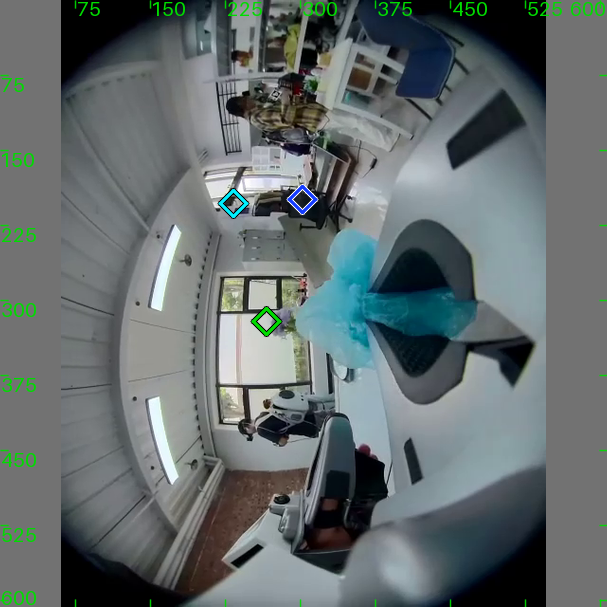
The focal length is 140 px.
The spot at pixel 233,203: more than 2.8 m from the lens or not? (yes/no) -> yes
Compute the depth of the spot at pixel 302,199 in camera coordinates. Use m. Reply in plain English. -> Roughly 2.12 m.
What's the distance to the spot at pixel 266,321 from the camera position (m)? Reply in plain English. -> That's 3.35 m.
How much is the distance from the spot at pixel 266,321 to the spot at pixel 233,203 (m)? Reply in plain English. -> I'd say 4.33 m.
